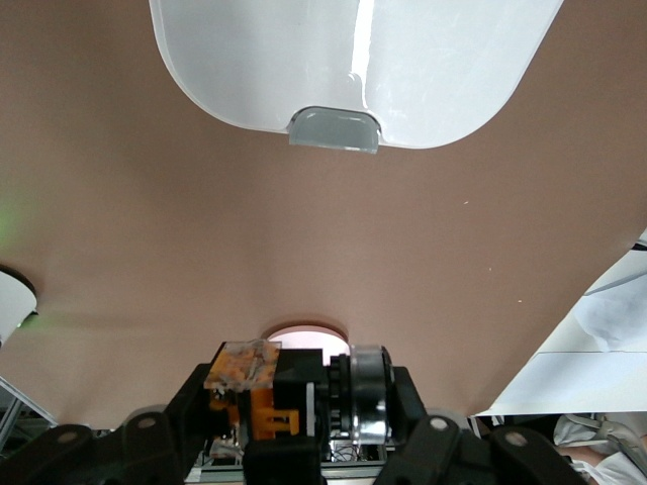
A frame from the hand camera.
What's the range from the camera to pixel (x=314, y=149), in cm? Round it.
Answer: 46cm
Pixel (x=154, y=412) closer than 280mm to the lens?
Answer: yes
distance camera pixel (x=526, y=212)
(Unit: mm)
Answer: 548mm
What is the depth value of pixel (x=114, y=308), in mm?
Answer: 674mm
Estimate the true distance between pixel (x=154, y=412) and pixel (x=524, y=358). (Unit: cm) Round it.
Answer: 92cm
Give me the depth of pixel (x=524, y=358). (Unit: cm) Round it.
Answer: 87cm
